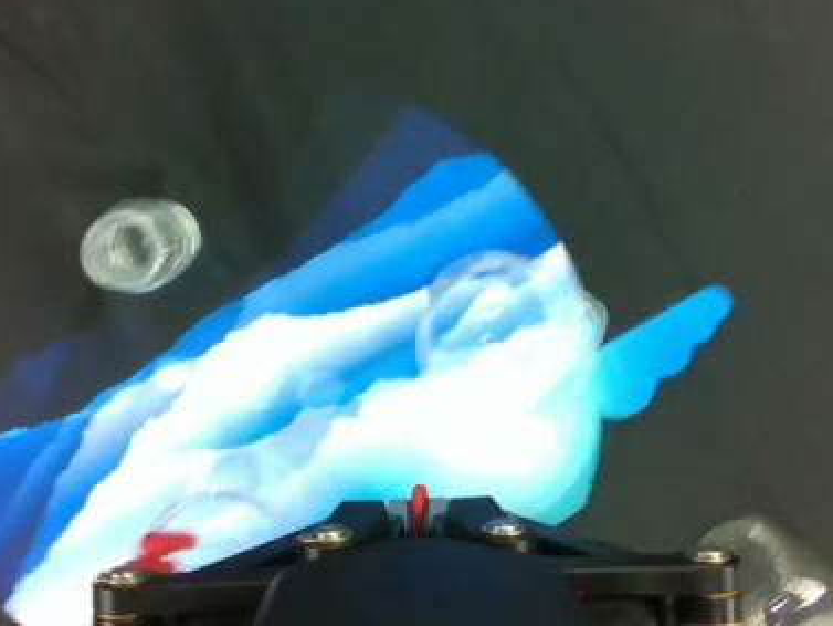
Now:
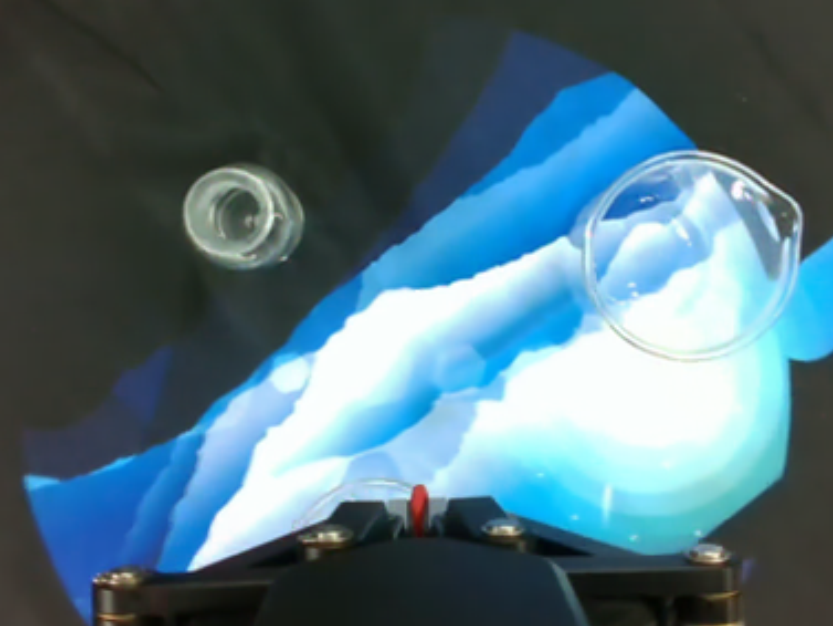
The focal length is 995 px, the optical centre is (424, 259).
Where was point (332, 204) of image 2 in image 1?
[226, 234]
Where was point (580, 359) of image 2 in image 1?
[427, 393]
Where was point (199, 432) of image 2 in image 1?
[86, 416]
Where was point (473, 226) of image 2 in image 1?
[348, 269]
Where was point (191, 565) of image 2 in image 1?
[67, 528]
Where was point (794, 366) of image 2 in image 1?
[605, 421]
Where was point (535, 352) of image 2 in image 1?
[389, 382]
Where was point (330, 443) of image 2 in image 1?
[203, 439]
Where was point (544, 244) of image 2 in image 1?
[408, 291]
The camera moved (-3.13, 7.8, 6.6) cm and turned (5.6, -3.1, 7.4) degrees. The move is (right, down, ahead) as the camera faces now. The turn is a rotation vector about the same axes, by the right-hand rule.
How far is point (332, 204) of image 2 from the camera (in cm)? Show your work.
Match in image 1: (226, 234)
Lens distortion: small
With the camera's turn undone = (226, 234) rotated by (-5.6, 3.1, -7.4) degrees = (285, 353)
Shift in y = 353 - 204 = 149 px
Pixels from centre = 353 - 259 = 94 px
Depth = (focal length · move down - pixels from centre · move ahead) / shift = (995 · 7.8 - 94 · 6.6) / 149 = (7761 - 620.4) / 149 = 7140.6 / 149 = 47.9 cm
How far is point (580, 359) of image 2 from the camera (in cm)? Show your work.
Match in image 1: (427, 393)
Lens distortion: small
With the camera's turn undone = (427, 393) rotated by (-5.6, 3.1, -7.4) degrees = (505, 489)
Shift in y = 489 - 359 = 130 px
Pixels from centre = 489 - 259 = 230 px
Depth = (focal length · move down - pixels from centre · move ahead) / shift = (995 · 7.8 - 230 · 6.6) / 130 = (7761 - 1518) / 130 = 6243 / 130 = 48.0 cm
